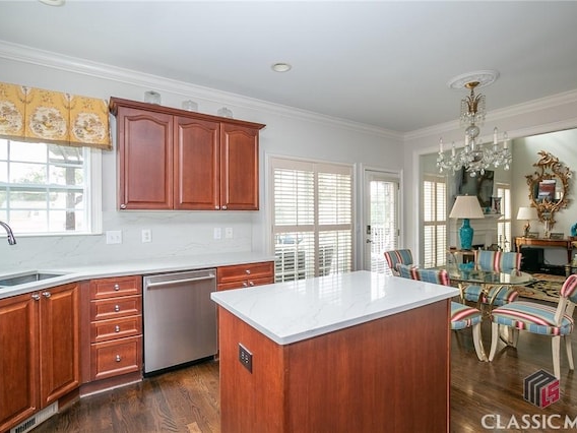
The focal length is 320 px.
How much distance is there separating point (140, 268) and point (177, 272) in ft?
0.92

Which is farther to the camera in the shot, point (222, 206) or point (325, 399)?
point (222, 206)

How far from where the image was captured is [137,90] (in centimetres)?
300

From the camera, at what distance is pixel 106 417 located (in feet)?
6.91

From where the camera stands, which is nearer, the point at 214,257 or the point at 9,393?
the point at 9,393

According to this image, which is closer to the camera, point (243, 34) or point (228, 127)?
point (243, 34)

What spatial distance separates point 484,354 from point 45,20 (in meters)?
4.35

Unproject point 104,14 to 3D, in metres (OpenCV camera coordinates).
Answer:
(-1.21, -1.33, 2.09)

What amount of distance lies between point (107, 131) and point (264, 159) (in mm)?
1652

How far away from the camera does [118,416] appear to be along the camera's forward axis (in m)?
2.12

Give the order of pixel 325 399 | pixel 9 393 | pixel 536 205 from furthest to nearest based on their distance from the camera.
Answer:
pixel 536 205, pixel 9 393, pixel 325 399

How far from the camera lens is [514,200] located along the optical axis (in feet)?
27.1

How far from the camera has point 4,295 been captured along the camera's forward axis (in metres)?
1.80

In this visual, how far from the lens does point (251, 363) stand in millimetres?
1369

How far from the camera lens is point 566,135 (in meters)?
7.40

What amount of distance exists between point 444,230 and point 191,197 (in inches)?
187

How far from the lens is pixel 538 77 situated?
124 inches

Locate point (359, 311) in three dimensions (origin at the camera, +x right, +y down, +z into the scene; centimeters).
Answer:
(31, 42, 142)

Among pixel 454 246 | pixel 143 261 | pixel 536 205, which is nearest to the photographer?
pixel 143 261

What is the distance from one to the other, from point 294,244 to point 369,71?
2.05m

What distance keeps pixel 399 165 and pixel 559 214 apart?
497 cm

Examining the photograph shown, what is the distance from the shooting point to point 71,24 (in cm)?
219

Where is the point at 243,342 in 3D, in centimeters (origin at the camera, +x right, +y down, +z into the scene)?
(-20, 56, 143)
